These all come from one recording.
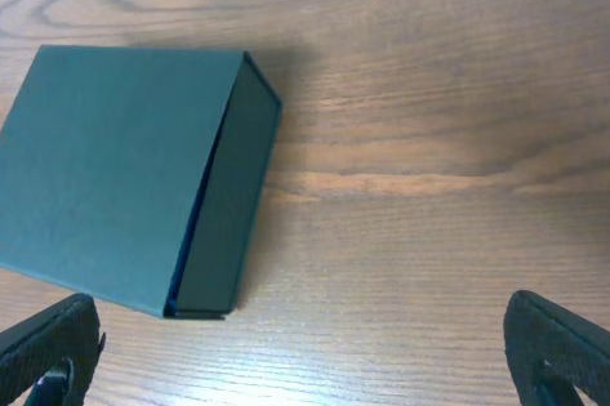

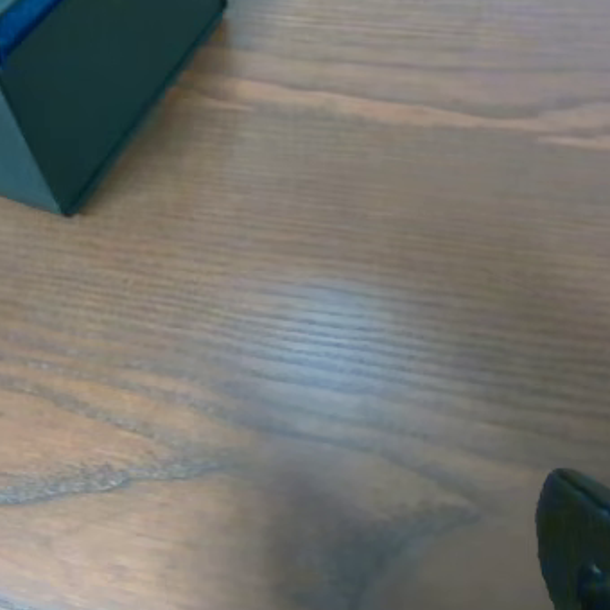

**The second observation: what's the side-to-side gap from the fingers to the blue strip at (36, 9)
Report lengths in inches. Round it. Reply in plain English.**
Something like 3 inches to the left.

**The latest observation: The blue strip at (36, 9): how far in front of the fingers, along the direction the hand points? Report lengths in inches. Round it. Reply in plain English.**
Roughly 6 inches.

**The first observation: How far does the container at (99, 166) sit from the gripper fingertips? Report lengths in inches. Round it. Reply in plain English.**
9 inches from the fingertips.

